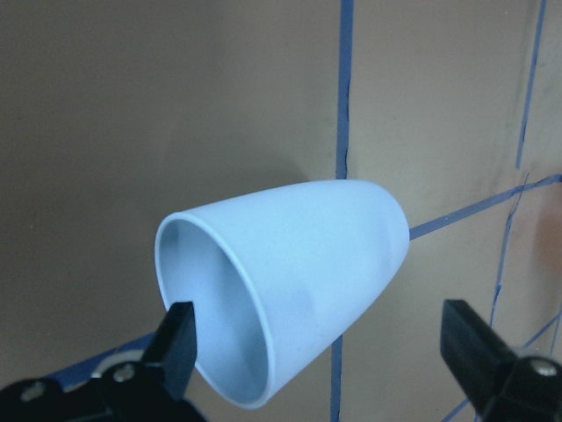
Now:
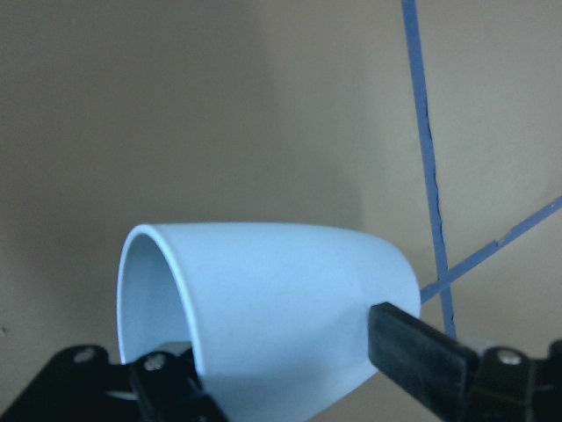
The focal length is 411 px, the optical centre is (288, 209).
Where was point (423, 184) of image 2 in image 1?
[334, 162]
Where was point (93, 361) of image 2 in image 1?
on the gripper
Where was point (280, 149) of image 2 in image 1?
[195, 79]
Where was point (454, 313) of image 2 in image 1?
hidden
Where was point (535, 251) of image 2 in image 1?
[425, 257]
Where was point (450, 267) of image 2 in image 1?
hidden
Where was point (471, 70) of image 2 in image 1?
[394, 66]
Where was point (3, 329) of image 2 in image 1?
out of view
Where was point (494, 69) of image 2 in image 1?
[415, 72]
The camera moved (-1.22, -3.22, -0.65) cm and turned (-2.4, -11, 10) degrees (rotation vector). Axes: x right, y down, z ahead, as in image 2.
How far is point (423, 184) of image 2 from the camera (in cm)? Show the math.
Same point in image 1: (334, 162)
Lens distortion: small
Without the rotation = (334, 162) rotated by (2.4, 11, -10) degrees = (406, 128)
Parallax in y = 128 - 184 = -56 px
Pixels from centre = 128 - 209 = -81 px
Depth = (focal length * move down - pixels from centre * move ahead) / parallax = (411 * (-3.22) - (-81) * (-0.65)) / (-56) = (-1323.42 - 52.65) / (-56) = -1376.07 / (-56) = 24.6 cm
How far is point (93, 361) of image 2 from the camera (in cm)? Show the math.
Same point in image 1: it moves with the camera, so can't triangulate
Depth by eye ≈ 10.1 cm
